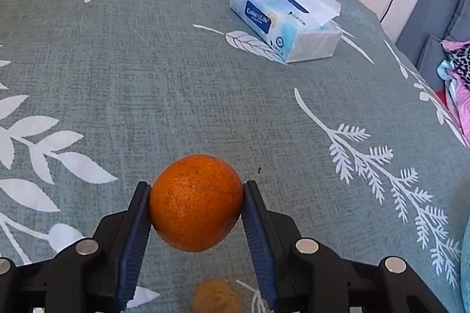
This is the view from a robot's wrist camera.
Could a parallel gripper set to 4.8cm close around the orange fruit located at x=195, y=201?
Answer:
yes
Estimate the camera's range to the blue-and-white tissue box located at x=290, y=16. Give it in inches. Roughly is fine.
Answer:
Roughly 12in from the viewpoint.
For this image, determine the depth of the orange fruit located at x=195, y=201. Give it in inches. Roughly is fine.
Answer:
Close to 4in.
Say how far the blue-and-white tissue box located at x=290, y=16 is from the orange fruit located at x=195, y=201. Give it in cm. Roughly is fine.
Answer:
Around 27cm.
